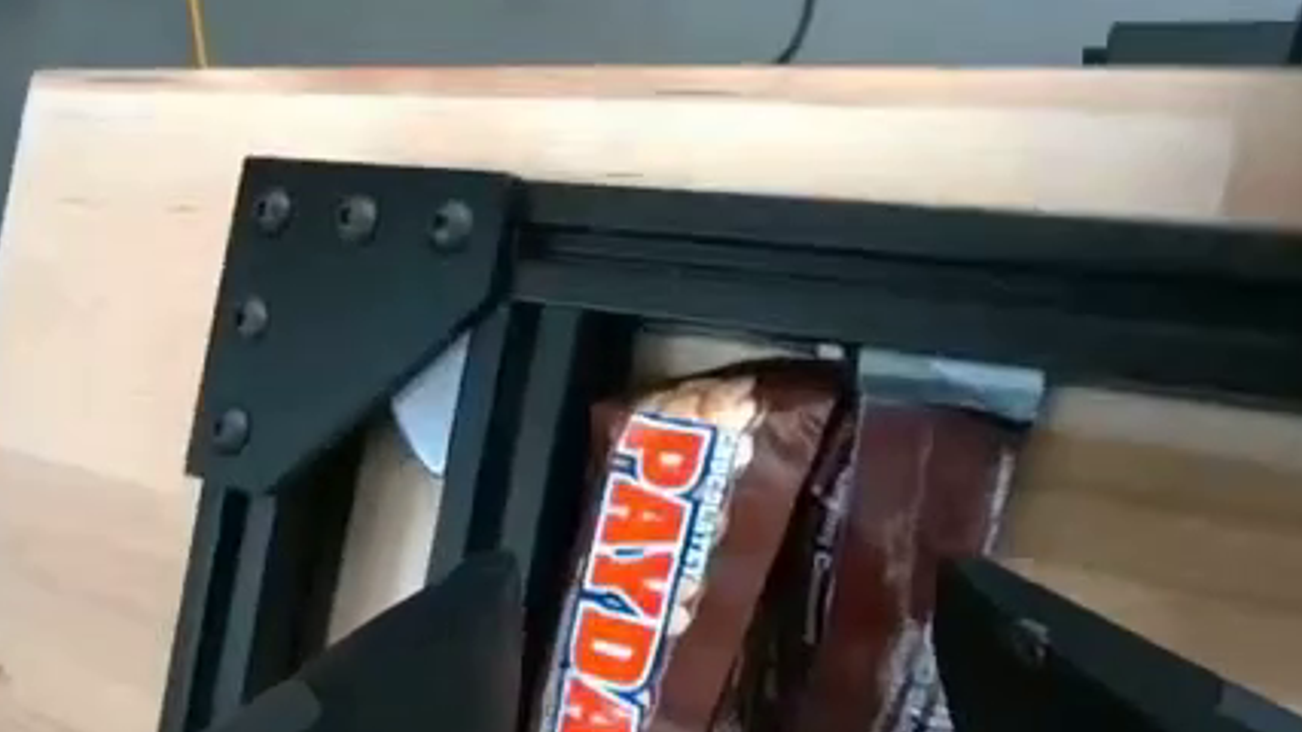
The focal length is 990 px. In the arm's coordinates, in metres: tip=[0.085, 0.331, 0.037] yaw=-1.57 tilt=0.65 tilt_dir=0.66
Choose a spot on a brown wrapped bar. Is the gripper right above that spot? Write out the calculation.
Brown wrapped bar: pixel (894, 623)
Going straight down, the gripper lands at: (823, 599)
Offset right in the picture: about 0.009 m
Offset up in the picture: about -0.004 m
Picture right, in the arm's axes = (cos(yaw), sin(yaw)) = (cos(-1.57), sin(-1.57)) = (0.001, -1.000)
Picture up, in the arm's axes = (-sin(yaw), cos(yaw)) = (1.000, 0.001)
Move = offset right * picture right + offset up * picture up = 0.009 * (0.001, -1.000) + (-0.004) * (1.000, 0.001) = (-0.004, -0.009) m
Goal = tip + move = (0.085, 0.331) + (-0.004, -0.009) = (0.081, 0.322) m
Length of the move = sqrt((-0.004)^2 + (-0.009)^2) = 0.010 m
Lined up (within 0.02 m)? 0.010 < 0.02, so yes
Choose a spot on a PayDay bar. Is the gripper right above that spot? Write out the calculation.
PayDay bar: pixel (638, 642)
Going straight down, the gripper lands at: (823, 599)
Offset right in the picture: about -0.024 m
Offset up in the picture: about -0.006 m
Picture right, in the arm's axes = (cos(yaw), sin(yaw)) = (cos(-1.57), sin(-1.57)) = (0.001, -1.000)
Picture up, in the arm's axes = (-sin(yaw), cos(yaw)) = (1.000, 0.001)
Move = offset right * picture right + offset up * picture up = -0.024 * (0.001, -1.000) + (-0.006) * (1.000, 0.001) = (-0.006, 0.024) m
Goal = tip + move = (0.085, 0.331) + (-0.006, 0.024) = (0.079, 0.355) m
Length of the move = sqrt((-0.006)^2 + 0.024^2) = 0.025 m
Lined up (within 0.02 m)? 0.025 >= 0.02, so no
